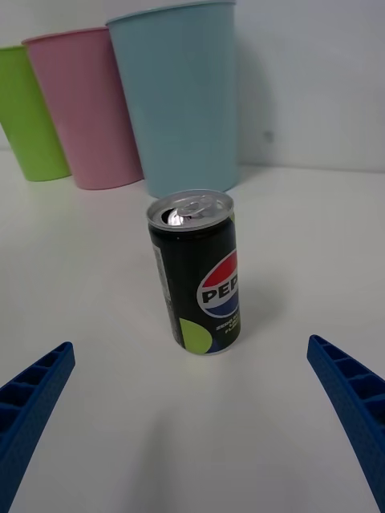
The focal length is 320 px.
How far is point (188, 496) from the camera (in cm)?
15.1
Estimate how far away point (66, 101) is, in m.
0.457
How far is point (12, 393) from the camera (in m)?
0.106
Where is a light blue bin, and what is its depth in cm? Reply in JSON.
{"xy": [178, 81], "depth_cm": 36.4}
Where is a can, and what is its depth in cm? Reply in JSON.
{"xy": [194, 244], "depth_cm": 17.2}
